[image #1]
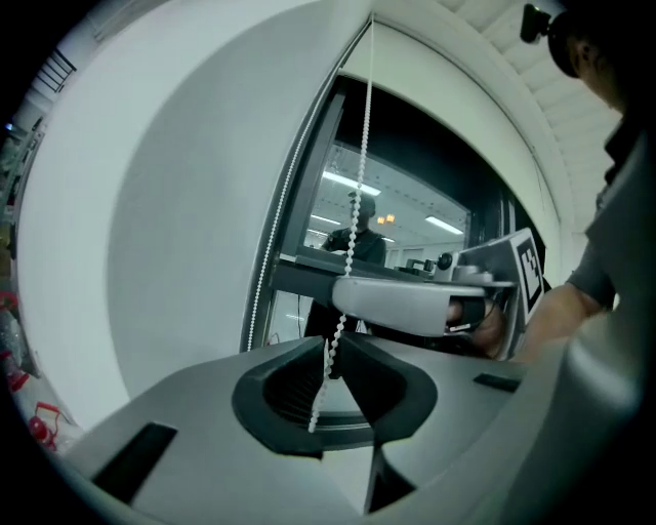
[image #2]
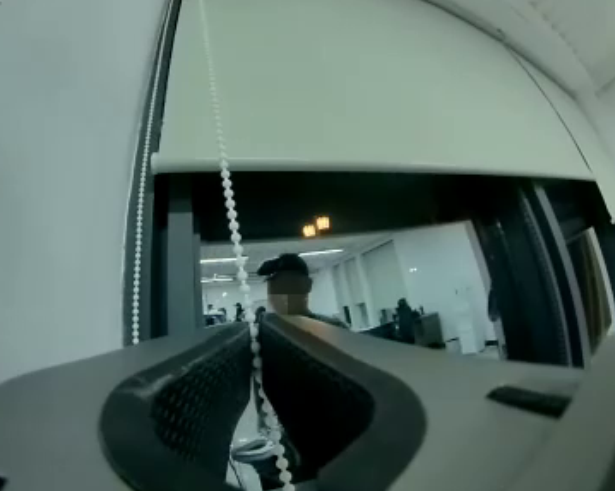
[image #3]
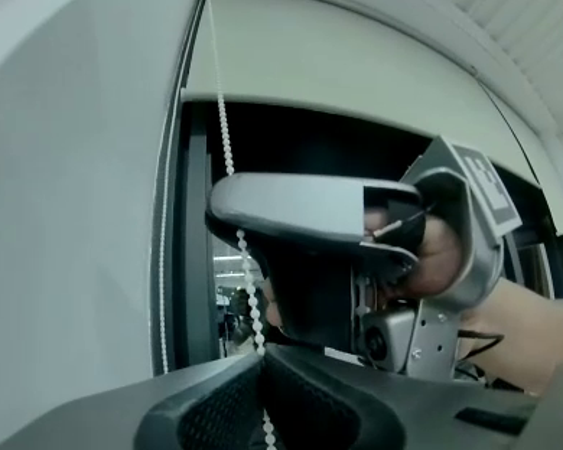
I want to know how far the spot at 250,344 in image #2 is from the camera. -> Approximately 0.105m.
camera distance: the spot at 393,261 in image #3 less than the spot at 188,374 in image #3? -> Nope
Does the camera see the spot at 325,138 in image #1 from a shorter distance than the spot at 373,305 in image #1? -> Nope
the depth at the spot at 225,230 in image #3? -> That's 0.101m.
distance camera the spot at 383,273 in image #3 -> I'd say 0.114m.
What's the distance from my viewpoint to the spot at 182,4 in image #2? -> Depth: 0.288m.
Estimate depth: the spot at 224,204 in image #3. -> Its depth is about 0.098m.
